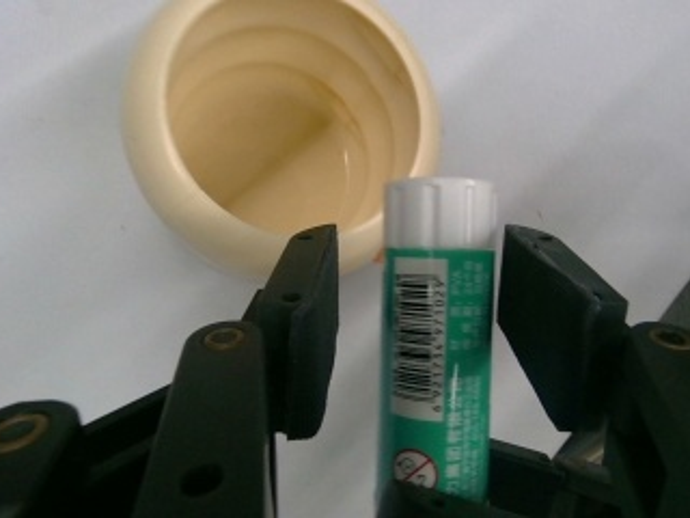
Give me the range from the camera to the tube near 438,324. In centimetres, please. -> 9.2 centimetres
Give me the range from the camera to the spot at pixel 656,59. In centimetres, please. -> 31.5 centimetres
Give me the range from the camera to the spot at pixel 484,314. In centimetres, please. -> 9.3 centimetres
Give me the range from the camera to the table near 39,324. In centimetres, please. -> 21.0 centimetres
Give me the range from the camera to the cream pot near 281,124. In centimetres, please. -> 23.6 centimetres
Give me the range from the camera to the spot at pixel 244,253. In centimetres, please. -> 14.1 centimetres
